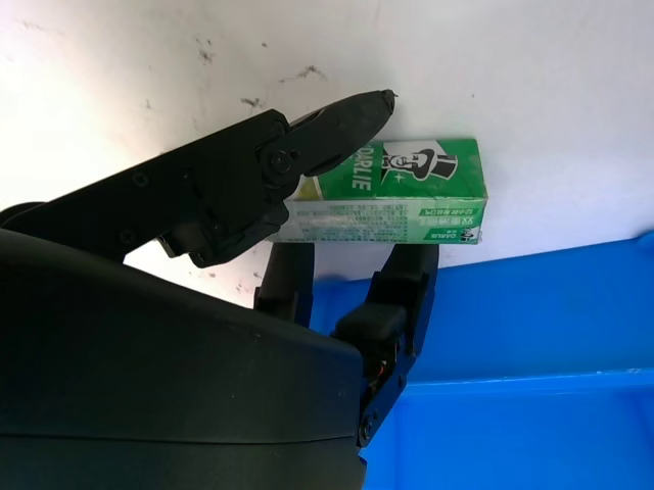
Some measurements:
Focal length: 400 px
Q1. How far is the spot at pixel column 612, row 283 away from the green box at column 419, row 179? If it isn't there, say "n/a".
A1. 11.3cm

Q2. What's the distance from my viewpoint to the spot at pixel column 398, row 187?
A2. 13.4cm

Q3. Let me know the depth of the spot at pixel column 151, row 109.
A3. 15.9cm

